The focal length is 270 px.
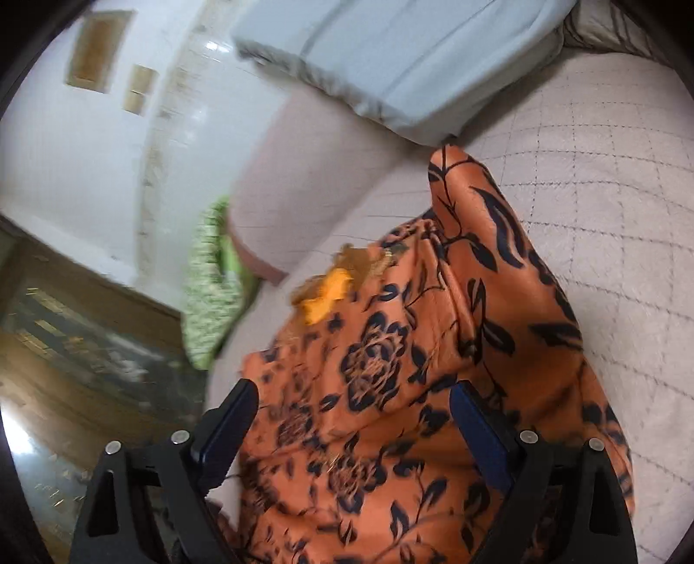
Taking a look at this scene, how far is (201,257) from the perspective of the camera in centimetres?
66.0

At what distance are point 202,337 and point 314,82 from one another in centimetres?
76.0

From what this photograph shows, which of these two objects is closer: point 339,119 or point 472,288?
point 472,288

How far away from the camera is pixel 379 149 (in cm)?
35.2

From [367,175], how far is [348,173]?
0.096 ft

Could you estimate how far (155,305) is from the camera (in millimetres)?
1175

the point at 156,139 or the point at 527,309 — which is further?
the point at 156,139

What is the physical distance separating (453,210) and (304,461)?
0.917 ft

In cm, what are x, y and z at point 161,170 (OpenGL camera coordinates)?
(-63.8, 44.8, -65.0)

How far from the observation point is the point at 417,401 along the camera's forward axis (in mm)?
179

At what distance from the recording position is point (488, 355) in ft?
0.460

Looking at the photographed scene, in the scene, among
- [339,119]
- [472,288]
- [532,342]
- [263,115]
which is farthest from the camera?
[263,115]

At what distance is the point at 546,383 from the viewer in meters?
0.102

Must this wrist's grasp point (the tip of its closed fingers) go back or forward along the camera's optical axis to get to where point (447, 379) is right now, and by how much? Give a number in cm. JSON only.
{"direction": "forward", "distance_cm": 3.4}

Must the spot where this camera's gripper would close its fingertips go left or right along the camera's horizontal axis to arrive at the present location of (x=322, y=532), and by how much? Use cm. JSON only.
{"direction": "left", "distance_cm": 2.8}

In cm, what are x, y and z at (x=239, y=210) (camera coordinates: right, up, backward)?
(-24.6, 20.6, -53.1)

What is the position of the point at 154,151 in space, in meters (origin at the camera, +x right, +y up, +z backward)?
(-0.639, 0.493, -0.585)

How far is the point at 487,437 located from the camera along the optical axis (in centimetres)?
7.2

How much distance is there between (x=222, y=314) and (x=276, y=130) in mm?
485

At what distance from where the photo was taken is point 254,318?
65.7 cm

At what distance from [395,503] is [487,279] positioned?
164 millimetres

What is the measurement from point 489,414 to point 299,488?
10.01 inches

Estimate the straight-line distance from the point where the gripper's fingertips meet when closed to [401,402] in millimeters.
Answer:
72

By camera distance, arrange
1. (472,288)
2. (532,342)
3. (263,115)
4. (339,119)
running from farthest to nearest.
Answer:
(263,115), (339,119), (472,288), (532,342)

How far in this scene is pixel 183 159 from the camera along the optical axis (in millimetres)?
630

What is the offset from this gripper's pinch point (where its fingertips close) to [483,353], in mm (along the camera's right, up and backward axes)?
(78, 7, -14)

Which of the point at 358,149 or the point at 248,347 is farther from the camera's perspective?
the point at 248,347
